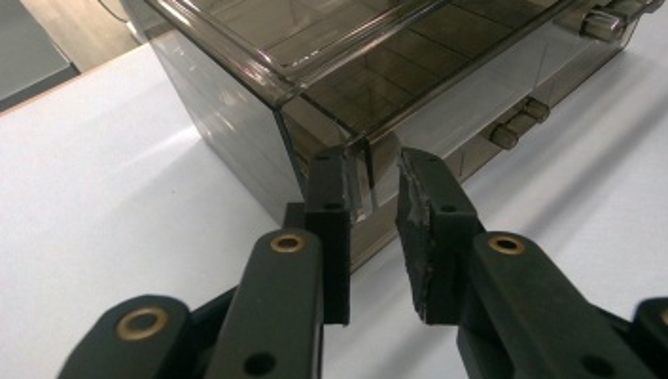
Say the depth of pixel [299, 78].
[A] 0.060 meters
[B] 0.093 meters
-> B
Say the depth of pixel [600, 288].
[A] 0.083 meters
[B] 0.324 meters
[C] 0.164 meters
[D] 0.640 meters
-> C
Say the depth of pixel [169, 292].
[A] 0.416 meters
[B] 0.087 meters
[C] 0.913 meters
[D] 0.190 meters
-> D
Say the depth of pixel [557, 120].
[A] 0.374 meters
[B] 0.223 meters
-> B
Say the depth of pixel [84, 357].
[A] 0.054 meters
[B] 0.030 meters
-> A
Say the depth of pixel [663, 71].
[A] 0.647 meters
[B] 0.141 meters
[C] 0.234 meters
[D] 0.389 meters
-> C
